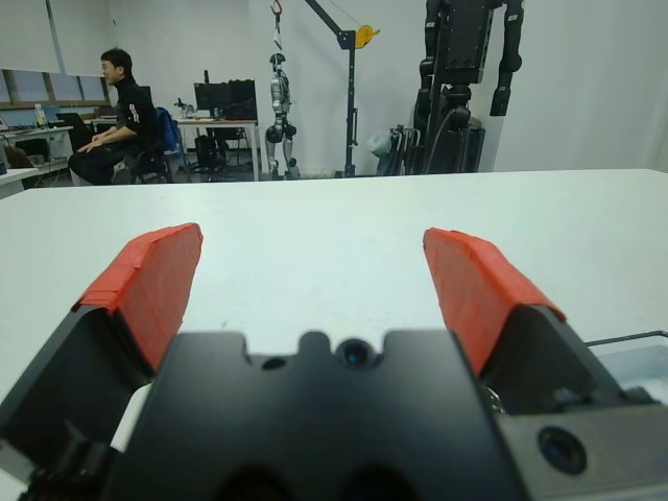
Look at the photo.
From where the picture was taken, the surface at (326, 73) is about 2.39 meters away.
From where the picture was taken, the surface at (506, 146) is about 2.41 meters away.
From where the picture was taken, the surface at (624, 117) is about 2.19 meters away.
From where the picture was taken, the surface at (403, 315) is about 0.25 meters away.
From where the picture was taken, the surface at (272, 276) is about 0.30 meters away.
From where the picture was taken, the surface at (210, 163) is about 3.35 meters away.
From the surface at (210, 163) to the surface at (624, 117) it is 3.55 meters.
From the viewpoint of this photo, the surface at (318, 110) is 2.51 meters away.
